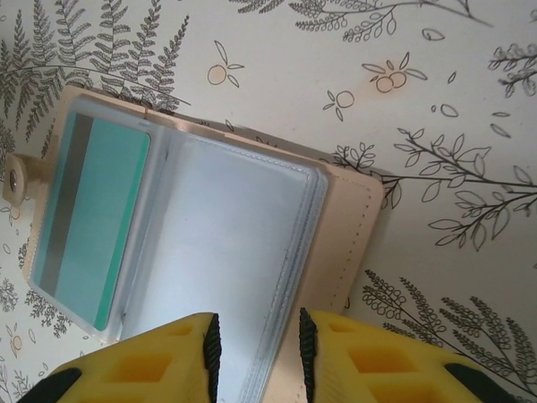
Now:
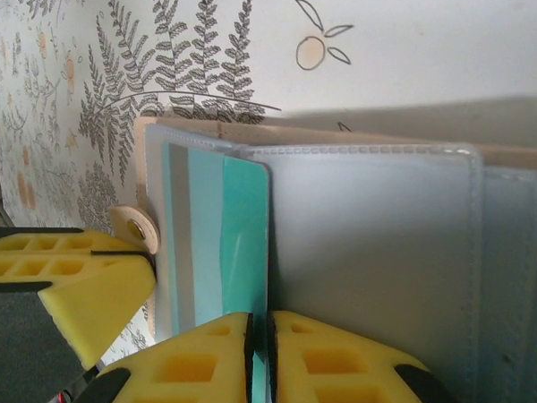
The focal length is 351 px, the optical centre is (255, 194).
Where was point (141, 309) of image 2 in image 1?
[17, 256]
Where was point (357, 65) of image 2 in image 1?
[243, 90]
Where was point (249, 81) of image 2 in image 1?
[172, 81]
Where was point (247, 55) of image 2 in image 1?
[174, 64]
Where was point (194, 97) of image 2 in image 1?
[124, 81]
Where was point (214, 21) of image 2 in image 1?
[154, 34]
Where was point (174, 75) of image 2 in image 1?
[110, 61]
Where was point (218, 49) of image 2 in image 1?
[153, 54]
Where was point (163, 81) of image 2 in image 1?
[97, 62]
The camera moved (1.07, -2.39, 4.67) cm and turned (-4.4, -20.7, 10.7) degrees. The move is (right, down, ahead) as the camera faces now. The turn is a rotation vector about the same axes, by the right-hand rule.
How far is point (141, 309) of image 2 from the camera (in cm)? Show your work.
Same point in image 1: (17, 256)
Lens distortion: small
With the camera's turn undone = (17, 256) rotated by (4.4, 20.7, -10.7) degrees = (183, 247)
Disparity in y = 247 − 309 = -62 px
Pixels from centre = 247 − 194 = 53 px
Depth = (focal length × move down − pixels from centre × move ahead) / disparity = (351 × (-2.39) − 53 × 4.67) / (-62) = (-838.89 − 247.51) / (-62) = -1086.4 / (-62) = 17.5 cm
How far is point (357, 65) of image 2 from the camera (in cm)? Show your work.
Same point in image 1: (243, 90)
Lens distortion: small
With the camera's turn undone = (243, 90) rotated by (4.4, 20.7, -10.7) degrees = (351, 46)
Disparity in y = 46 − 65 = -19 px
Pixels from centre = 46 − 194 = -148 px
Depth = (focal length × move down − pixels from centre × move ahead) / disparity = (351 × (-2.39) − (-148) × 4.67) / (-19) = (-838.89 − (-691.16)) / (-19) = -147.73 / (-19) = 7.8 cm
